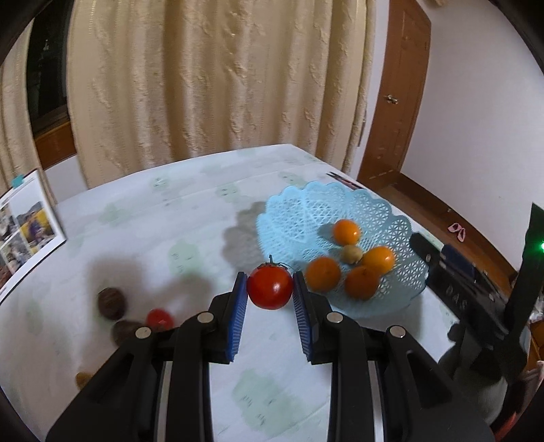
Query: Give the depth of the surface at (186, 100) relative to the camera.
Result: 46.2 centimetres
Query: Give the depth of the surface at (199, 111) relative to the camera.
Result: 59.3 centimetres
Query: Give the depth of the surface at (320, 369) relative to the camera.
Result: 15.8 centimetres
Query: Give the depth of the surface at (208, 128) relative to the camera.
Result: 64.5 centimetres
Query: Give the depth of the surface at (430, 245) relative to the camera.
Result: 14.5 centimetres
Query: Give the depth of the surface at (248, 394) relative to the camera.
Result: 13.7 centimetres
